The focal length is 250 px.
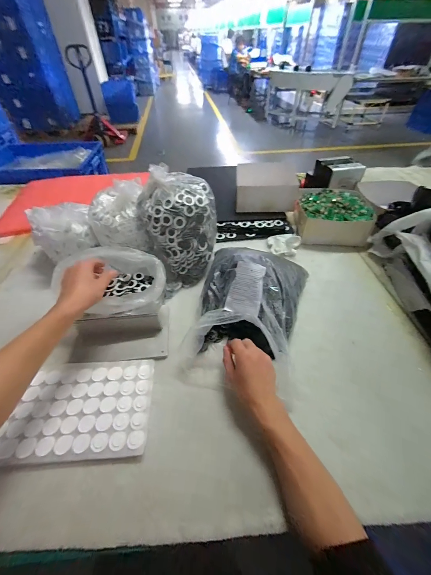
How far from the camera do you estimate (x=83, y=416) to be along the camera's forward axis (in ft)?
1.381

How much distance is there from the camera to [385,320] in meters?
0.593

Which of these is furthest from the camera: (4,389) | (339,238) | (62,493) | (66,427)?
(339,238)

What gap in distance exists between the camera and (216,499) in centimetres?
37.4

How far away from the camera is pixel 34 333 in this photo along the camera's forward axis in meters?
0.344

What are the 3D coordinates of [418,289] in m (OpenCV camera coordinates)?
(0.488, 0.005, 0.594)

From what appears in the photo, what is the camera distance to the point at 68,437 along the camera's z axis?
0.399 m

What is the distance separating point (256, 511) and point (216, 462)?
0.083 m

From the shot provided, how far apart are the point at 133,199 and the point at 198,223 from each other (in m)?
0.188

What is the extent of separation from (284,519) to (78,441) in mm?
328

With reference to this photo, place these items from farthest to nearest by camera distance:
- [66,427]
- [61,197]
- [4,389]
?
1. [61,197]
2. [66,427]
3. [4,389]

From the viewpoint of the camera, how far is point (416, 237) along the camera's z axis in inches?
23.25

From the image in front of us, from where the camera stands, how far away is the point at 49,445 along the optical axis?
15.31 inches

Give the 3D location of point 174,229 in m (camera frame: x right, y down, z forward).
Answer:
(-0.097, -0.134, 0.575)

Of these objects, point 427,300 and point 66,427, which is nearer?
point 66,427

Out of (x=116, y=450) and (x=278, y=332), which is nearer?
(x=116, y=450)

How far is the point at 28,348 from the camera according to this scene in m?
0.337

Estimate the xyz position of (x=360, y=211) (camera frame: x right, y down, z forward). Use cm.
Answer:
(44.5, -23.4, 75.6)

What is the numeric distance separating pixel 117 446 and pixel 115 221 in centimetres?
48.0

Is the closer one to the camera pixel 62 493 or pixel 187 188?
pixel 62 493

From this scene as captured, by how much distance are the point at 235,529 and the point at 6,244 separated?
37.22 inches

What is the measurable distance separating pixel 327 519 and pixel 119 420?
33.0 cm

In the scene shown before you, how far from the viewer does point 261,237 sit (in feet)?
2.606
